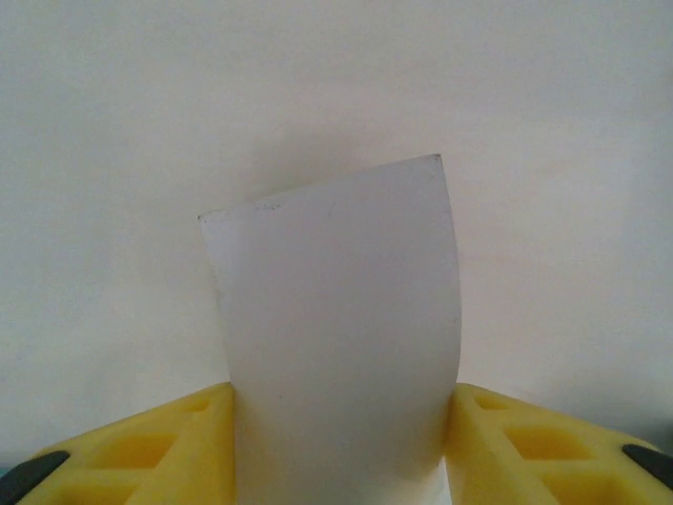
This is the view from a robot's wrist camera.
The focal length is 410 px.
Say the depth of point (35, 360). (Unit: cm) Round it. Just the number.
12

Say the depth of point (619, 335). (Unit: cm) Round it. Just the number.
14

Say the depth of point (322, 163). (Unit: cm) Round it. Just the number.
12

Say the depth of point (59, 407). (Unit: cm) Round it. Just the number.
13

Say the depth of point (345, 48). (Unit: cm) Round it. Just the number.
11

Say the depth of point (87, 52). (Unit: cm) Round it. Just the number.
11

